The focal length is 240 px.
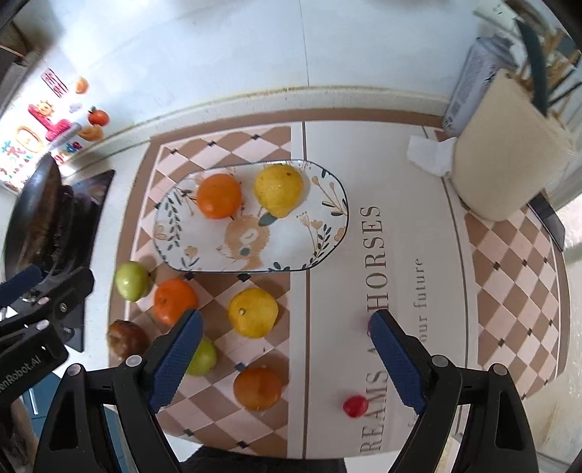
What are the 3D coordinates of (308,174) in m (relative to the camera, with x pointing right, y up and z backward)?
(0.024, 0.086, -0.324)

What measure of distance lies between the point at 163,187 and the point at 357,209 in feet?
1.07

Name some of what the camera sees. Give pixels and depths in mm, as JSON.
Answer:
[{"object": "yellow citrus", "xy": [253, 312], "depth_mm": 235}, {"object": "duller orange fruit", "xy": [257, 388], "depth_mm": 211}, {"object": "checkered mat", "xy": [218, 409], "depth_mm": 244}, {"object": "plate", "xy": [326, 232], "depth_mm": 298}, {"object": "lemon", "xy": [279, 189], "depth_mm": 275}]

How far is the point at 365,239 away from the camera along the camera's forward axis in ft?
0.99

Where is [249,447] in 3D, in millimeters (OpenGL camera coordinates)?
(-54, -281, -221)

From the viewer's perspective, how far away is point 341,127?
0.37 metres

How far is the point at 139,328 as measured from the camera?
270 millimetres

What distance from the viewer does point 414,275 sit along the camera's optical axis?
27.9 centimetres

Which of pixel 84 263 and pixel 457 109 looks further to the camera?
pixel 84 263

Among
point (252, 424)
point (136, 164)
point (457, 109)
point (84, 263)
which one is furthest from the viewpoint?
point (136, 164)

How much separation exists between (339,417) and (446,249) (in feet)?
0.88

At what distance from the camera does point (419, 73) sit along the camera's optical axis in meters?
0.30

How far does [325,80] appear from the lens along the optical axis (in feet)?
1.13

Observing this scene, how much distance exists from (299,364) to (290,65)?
437mm

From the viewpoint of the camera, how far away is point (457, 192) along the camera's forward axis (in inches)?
12.00

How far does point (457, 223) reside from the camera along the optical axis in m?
0.29

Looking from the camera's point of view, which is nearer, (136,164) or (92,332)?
(92,332)

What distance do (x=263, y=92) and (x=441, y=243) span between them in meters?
0.38
